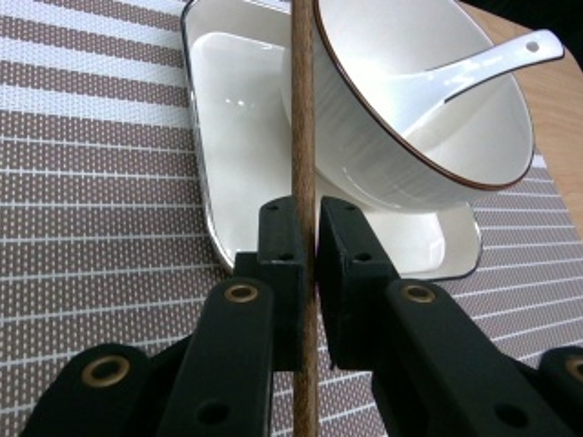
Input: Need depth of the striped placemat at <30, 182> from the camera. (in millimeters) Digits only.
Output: 131
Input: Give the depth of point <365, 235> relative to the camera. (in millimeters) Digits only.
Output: 88
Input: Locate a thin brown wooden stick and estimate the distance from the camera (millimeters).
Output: <303, 110>, 109 mm
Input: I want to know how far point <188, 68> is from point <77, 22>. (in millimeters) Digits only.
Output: 54
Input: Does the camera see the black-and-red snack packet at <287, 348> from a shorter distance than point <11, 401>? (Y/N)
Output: Not in the image.
